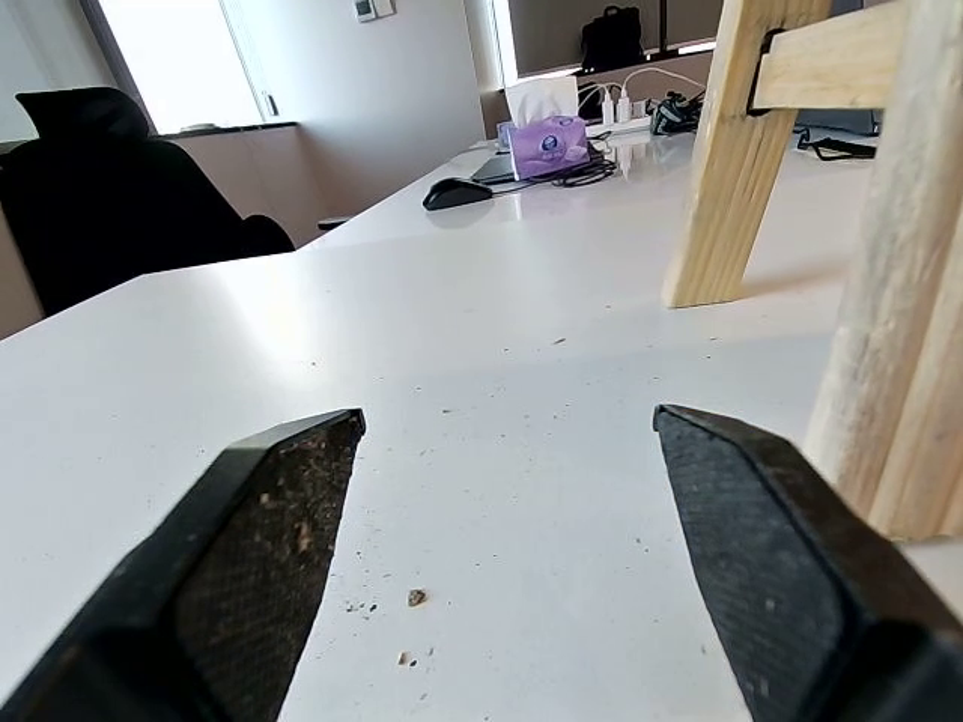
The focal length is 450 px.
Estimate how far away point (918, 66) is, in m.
0.089
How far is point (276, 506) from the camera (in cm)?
6.8
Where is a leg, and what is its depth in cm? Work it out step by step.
Location: (741, 149)
Edges: (697, 137), (779, 162)
Size in pixels = sqrt((779 - 697)^2 + (162 - 137)^2) = 86 px
Actual size: about 4.1 cm
Distance from the camera = focal length * actual size / size in pixels = 450 * 4.1 / 86 = 21.5 cm
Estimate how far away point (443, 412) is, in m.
0.221
